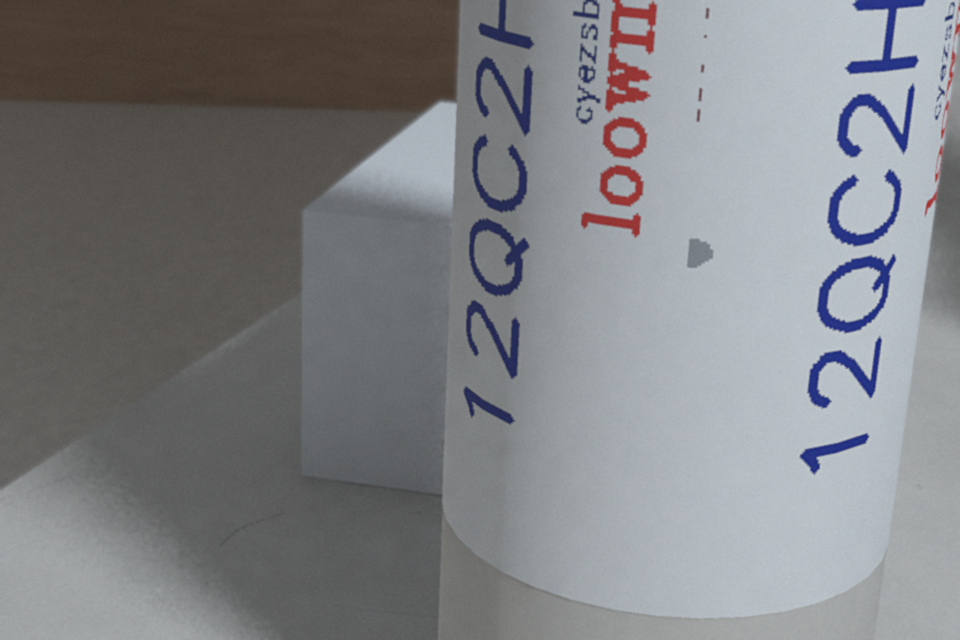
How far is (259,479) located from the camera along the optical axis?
31.7 cm

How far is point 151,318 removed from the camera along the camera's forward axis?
229.4 cm

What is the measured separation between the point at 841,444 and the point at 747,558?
1.7 centimetres

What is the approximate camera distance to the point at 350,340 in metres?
0.306

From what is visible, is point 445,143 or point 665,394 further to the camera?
point 445,143

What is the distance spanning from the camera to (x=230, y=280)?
2.466 m

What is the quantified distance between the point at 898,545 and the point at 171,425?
148 millimetres

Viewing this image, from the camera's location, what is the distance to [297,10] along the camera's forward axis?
3534 mm

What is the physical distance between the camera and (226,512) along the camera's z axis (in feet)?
0.994

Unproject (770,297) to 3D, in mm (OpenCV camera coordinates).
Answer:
(32, -2, 181)

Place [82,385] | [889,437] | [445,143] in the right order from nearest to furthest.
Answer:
1. [889,437]
2. [445,143]
3. [82,385]

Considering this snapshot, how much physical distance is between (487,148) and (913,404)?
0.675 ft

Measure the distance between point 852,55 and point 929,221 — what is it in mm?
30

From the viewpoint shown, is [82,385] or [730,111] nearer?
[730,111]

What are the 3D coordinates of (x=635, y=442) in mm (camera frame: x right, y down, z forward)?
(18, 14, 187)

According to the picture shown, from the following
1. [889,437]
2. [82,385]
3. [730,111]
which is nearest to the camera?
[730,111]

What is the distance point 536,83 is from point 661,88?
1.5cm

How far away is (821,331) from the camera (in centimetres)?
18.4

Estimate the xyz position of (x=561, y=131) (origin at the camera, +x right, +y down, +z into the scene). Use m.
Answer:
(0.009, -0.021, 0.180)

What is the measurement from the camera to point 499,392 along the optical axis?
0.196m

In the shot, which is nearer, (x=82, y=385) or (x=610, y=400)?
(x=610, y=400)

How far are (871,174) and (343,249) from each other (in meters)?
0.138

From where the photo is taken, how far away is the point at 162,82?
3.570 metres
